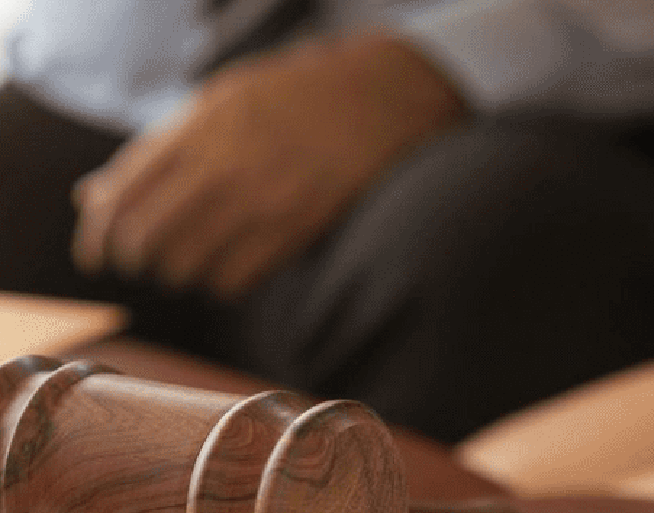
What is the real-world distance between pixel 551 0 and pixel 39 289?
45cm

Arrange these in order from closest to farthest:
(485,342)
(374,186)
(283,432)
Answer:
(283,432) → (485,342) → (374,186)

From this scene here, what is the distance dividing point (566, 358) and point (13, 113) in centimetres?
49

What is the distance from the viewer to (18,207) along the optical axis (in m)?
1.20

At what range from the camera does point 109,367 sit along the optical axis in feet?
1.48

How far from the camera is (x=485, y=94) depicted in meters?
1.26

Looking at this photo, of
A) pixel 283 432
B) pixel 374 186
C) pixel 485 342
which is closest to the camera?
pixel 283 432

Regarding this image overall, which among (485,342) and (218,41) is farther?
(218,41)

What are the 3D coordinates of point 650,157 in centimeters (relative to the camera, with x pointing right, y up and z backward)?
(23, 7, -123)

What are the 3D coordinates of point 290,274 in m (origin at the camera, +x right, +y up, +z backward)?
(-0.03, -0.01, -1.19)

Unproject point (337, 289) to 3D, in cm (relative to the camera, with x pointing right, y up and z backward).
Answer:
(1, -2, -108)

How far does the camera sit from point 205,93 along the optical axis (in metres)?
1.21

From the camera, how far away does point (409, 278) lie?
3.33 ft

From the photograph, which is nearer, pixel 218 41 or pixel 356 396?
pixel 356 396

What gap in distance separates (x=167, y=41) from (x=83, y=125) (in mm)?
141

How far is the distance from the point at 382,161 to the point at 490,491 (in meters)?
0.53

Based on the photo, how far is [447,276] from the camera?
100cm

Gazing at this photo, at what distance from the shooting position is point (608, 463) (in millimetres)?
859

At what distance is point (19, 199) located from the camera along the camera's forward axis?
120 centimetres

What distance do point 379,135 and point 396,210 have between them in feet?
0.50

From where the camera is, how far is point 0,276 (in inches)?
46.5

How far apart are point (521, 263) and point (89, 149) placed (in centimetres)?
40
